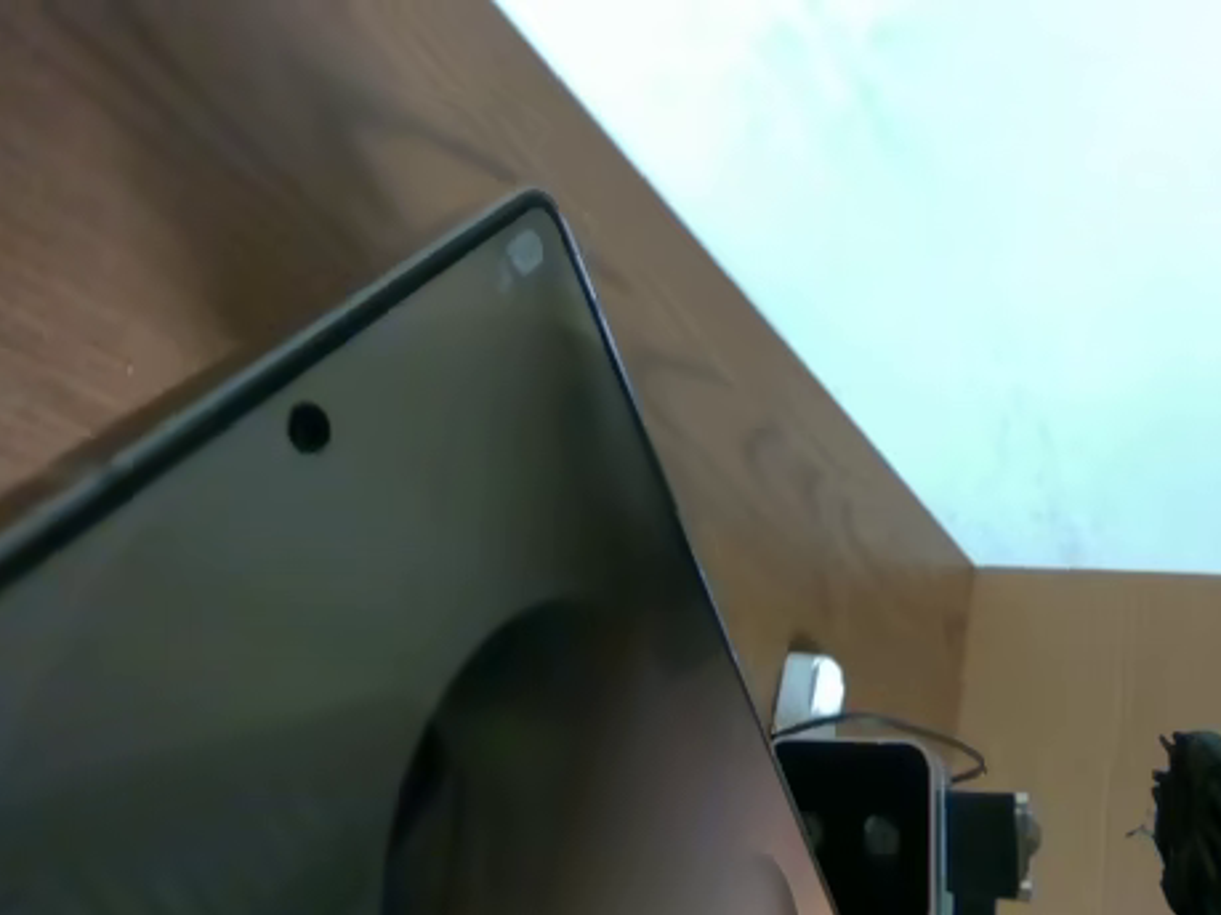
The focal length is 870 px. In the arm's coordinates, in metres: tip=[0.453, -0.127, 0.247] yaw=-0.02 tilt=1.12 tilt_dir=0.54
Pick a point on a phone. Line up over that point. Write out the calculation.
Phone: pixel (317, 706)
Spot straight below the gripper: (659, 773)
Gap right in the picture ≈ -0.046 m
Gap up in the picture ≈ 0.016 m
Picture right, in the arm's axes = (cos(yaw), sin(yaw)) = (cos(-0.02), sin(-0.02)) = (1.000, -0.020)
Picture up, in the arm's axes = (-sin(yaw), cos(yaw)) = (0.020, 1.000)
Move = gap right × picture right + gap up × picture up = -0.046 × (1.000, -0.020) + 0.016 × (0.020, 1.000) = (-0.046, 0.017) m
New position = tip + move = (0.453, -0.127) + (-0.046, 0.017) = (0.407, -0.110) m
Length of the move = √((-0.046)² + 0.017²) = 0.049 m
Lined up before moving (within 0.02 m)? 0.049 ≥ 0.02, so no
